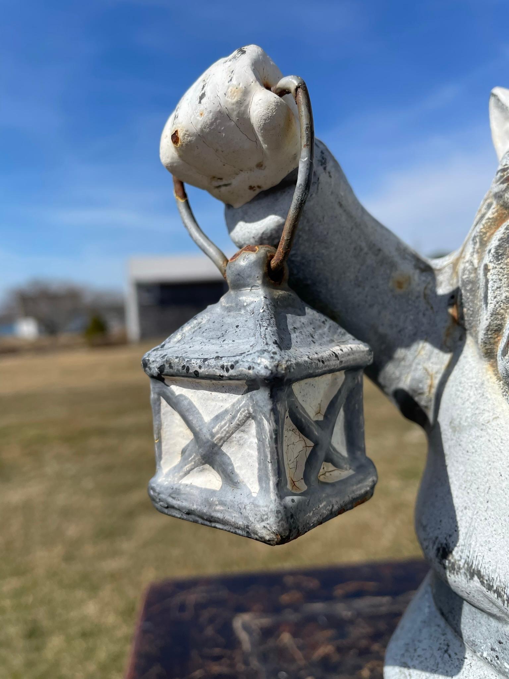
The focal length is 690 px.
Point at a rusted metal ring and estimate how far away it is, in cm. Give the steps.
Location: (298, 195)
Endpoints: (216, 265), (310, 101)
Size in the image = sqrt((310 - 216)^2 + (265 - 101)^2) = 189 px
Physical size: about 8.3 cm
Depth = focal length * physical size / size in the image = 690 * 8.3 / 189 = 30.3 cm
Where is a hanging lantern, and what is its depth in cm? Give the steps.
Location: (261, 396)
Endpoints: (254, 538), (281, 80)
Size in the image = sqrt((281 - 254)^2 + (538 - 80)^2) = 459 px
Physical size: about 19.9 cm
Depth = focal length * physical size / size in the image = 690 * 19.9 / 459 = 29.9 cm
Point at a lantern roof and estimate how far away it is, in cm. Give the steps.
Location: (256, 333)
Endpoints: (144, 356), (364, 343)
Size in the image = sqrt((364 - 144)^2 + (356 - 343)^2) = 220 px
Physical size: about 9.7 cm
Depth = focal length * physical size / size in the image = 690 * 9.7 / 220 = 30.4 cm
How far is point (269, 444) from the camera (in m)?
0.278
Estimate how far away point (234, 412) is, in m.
0.288
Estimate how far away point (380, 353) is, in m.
0.389
